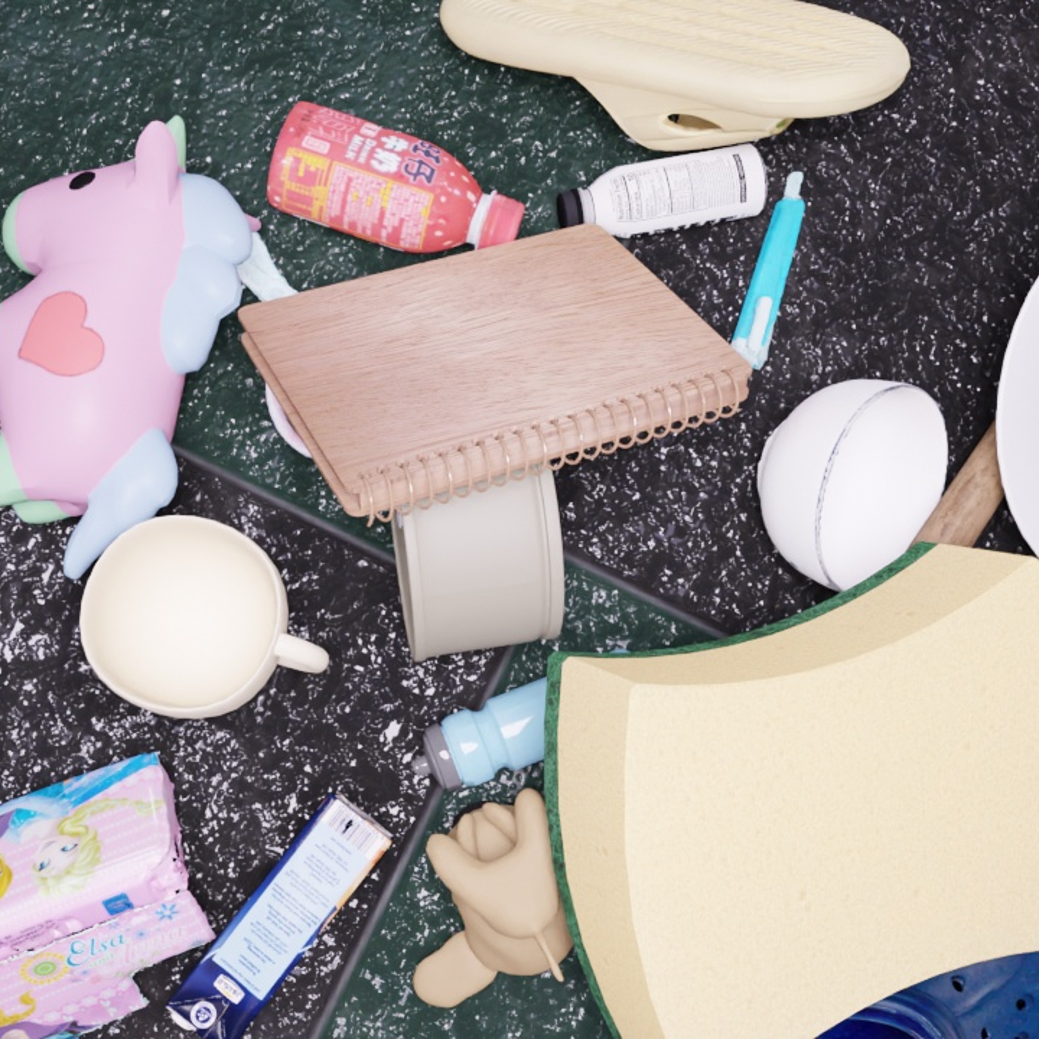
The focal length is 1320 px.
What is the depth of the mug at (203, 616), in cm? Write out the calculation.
Edges: (85, 653), (328, 655)
Physical size across the view ~ 12.4 cm
Apparent size = sqrt((328 - 85)**2 + (655 - 653)**2) = 243 px
Distance from the camera = focal length * physical size / apparent size = 1320 * 12.4 / 243 = 67.4 cm
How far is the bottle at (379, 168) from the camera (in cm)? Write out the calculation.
Edges: (273, 150), (518, 233)
Physical size across the view ~ 14.4 cm
Apparent size = sqrt((518 - 273)**2 + (233 - 150)**2) = 259 px
Distance from the camera = focal length * physical size / apparent size = 1320 * 14.4 / 259 = 73.4 cm
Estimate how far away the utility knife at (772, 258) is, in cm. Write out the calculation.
Edges: (797, 171), (746, 359)
Physical size across the view ~ 11.2 cm
Apparent size = sqrt((797 - 746)**2 + (359 - 171)**2) = 195 px
Distance from the camera = focal length * physical size / apparent size = 1320 * 11.2 / 195 = 75.8 cm
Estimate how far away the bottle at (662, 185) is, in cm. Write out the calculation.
Edges: (557, 213), (765, 177)
Physical size across the view ~ 12.0 cm
Apparent size = sqrt((765 - 557)**2 + (213 - 177)**2) = 211 px
Distance from the camera = focal length * physical size / apparent size = 1320 * 12.0 / 211 = 75.1 cm
